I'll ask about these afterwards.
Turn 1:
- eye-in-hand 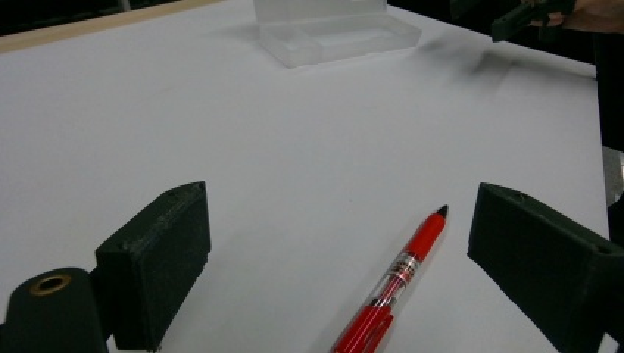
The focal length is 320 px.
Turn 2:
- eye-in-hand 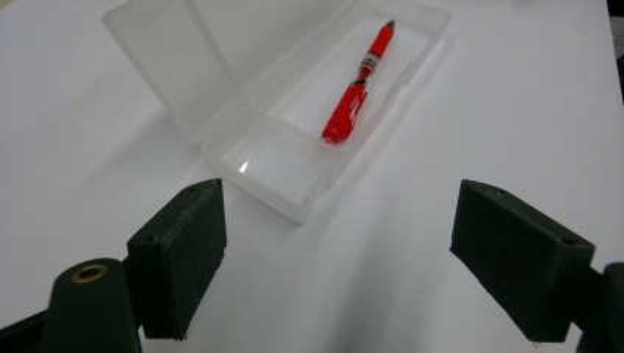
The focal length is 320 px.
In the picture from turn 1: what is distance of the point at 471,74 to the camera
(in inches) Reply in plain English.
Roughly 15.6 inches.
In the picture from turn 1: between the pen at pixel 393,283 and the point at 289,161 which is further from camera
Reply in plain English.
The point at 289,161 sits farther back.
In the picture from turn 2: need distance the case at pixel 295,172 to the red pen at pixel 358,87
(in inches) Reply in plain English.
Just about 3.0 inches.
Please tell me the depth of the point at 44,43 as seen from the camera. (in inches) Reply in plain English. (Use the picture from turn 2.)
10.4 inches from the camera.
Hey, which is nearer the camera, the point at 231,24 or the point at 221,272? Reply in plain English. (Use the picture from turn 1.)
I'd say the point at 221,272.
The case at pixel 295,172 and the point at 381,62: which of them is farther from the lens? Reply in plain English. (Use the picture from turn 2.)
The point at 381,62 lies farther out.
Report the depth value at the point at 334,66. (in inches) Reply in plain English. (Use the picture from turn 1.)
I'd say 14.5 inches.
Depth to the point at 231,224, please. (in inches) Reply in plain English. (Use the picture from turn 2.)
I'd say 7.0 inches.
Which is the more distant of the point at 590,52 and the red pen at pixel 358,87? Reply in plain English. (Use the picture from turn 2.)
The point at 590,52 is the farther one.
